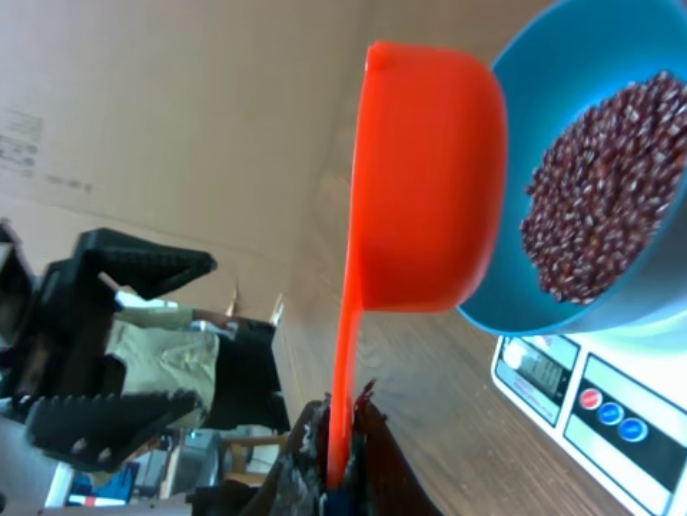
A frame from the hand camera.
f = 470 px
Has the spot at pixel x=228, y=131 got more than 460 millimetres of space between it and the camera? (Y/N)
Y.
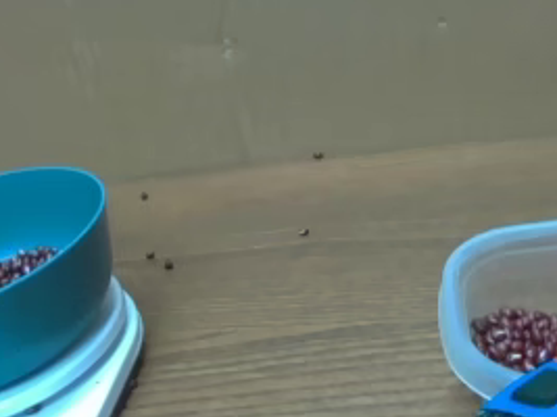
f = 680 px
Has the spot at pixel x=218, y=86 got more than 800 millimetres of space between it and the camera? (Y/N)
N.
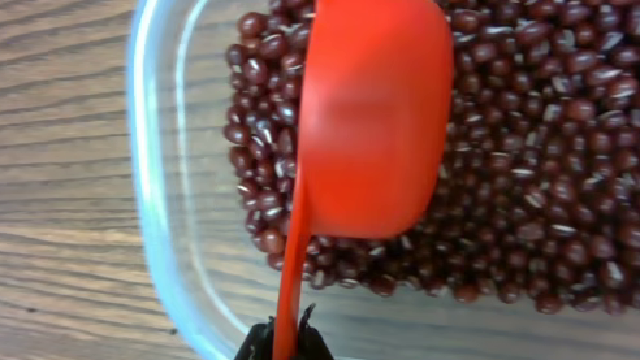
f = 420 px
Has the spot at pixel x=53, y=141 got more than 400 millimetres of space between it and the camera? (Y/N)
N.
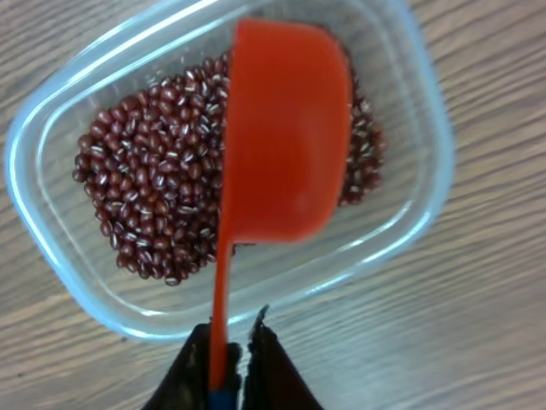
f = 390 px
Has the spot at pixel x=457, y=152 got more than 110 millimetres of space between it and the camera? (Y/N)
Y.
